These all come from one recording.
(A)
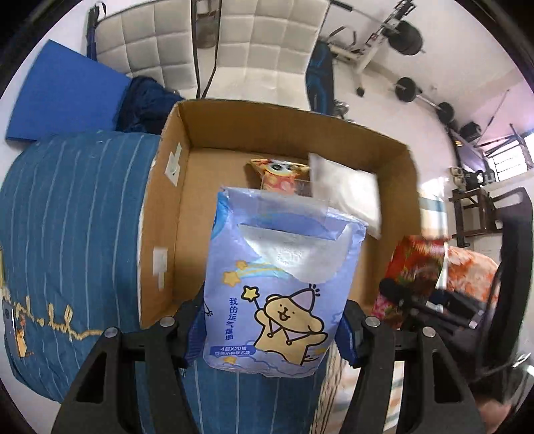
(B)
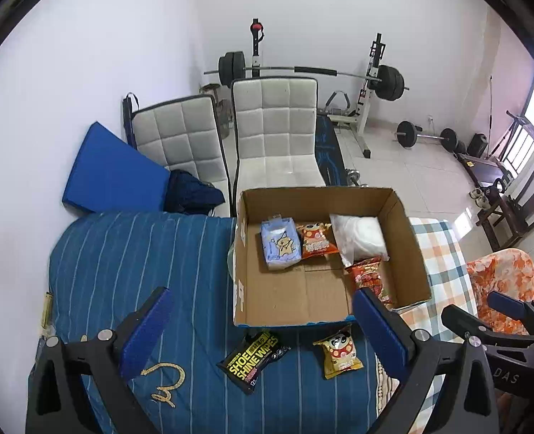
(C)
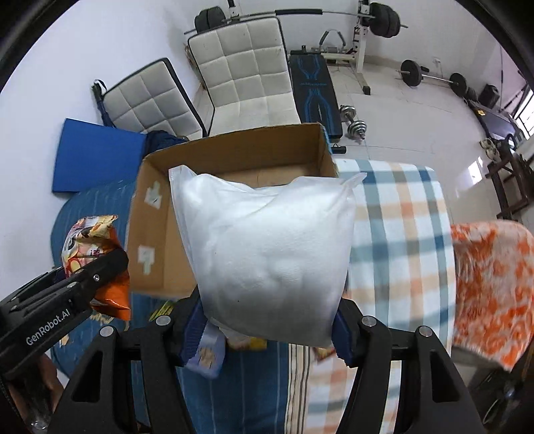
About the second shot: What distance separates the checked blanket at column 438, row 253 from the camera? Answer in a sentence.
Along the camera's viewing axis, the checked blanket at column 438, row 253 is 44.8 cm out.
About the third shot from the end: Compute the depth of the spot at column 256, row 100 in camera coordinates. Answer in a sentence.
From where the picture was taken, the spot at column 256, row 100 is about 70.1 cm away.
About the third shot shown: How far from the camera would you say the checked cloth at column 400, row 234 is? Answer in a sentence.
From where the picture was taken, the checked cloth at column 400, row 234 is about 32.4 cm away.
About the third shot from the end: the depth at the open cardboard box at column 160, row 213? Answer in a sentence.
The estimated depth of the open cardboard box at column 160, row 213 from the camera is 21.0 cm.
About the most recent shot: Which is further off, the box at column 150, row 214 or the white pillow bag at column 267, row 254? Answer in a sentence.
Of the box at column 150, row 214 and the white pillow bag at column 267, row 254, the camera is farther from the box.
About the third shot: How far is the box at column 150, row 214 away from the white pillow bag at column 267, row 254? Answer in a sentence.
The straight-line distance between the box at column 150, row 214 and the white pillow bag at column 267, row 254 is 35.7 cm.
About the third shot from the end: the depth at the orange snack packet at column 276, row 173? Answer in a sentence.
The orange snack packet at column 276, row 173 has a depth from the camera of 27.6 cm.
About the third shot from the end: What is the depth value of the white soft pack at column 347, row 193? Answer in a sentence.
The white soft pack at column 347, row 193 sits 26.7 cm from the camera.
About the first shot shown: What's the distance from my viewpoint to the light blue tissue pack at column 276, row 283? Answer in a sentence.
The depth of the light blue tissue pack at column 276, row 283 is 8.6 cm.
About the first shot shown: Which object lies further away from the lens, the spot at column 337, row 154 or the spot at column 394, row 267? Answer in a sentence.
Comparing how far the spot at column 337, row 154 and the spot at column 394, row 267 are from the camera, the farther is the spot at column 337, row 154.
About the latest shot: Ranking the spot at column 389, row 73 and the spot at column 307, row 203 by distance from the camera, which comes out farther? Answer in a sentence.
Of the two, the spot at column 389, row 73 and the spot at column 307, row 203, the farther is the spot at column 389, row 73.
